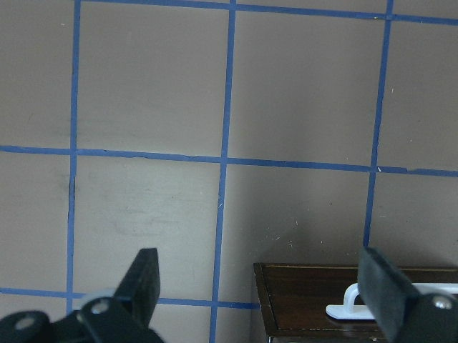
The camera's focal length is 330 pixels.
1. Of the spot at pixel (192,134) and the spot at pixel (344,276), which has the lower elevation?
spot at pixel (192,134)
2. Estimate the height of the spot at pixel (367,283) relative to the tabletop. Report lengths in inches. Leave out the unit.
15.9
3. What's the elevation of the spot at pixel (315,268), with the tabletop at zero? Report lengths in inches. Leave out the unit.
0.7
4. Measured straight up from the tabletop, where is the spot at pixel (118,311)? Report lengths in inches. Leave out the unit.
17.3
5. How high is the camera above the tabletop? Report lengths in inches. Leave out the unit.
20.9
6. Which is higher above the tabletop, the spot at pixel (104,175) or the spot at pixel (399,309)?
spot at pixel (399,309)
